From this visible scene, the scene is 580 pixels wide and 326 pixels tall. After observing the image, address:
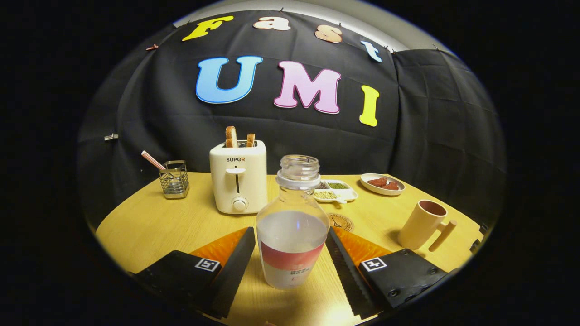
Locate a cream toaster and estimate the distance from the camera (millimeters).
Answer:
(238, 181), 278 millimeters

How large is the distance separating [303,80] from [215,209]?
2.380 feet

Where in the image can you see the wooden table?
(149, 221)

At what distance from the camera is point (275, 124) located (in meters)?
0.636

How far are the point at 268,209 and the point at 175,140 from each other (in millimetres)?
662

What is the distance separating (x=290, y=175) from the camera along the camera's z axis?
10.2cm

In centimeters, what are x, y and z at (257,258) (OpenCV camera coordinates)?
(-5.6, 16.0, 18.6)

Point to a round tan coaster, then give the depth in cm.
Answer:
(342, 221), 30.3 cm

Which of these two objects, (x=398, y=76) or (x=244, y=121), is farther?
(x=398, y=76)

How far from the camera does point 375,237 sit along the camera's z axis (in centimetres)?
24.7

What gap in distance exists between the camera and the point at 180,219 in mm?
241

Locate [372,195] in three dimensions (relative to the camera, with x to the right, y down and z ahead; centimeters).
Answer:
(28.0, 10.7, 46.7)

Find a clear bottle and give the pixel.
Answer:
[292, 226]

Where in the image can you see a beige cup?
(424, 223)

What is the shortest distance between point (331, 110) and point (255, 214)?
670mm

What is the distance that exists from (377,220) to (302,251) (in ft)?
0.988

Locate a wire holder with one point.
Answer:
(175, 179)

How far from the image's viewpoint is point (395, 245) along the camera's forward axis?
21.2 centimetres

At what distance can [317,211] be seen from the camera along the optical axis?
0.116 m

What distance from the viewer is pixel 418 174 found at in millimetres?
831

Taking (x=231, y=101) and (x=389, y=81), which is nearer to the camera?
(x=231, y=101)

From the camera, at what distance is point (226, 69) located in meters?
0.480

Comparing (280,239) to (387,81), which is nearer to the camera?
(280,239)
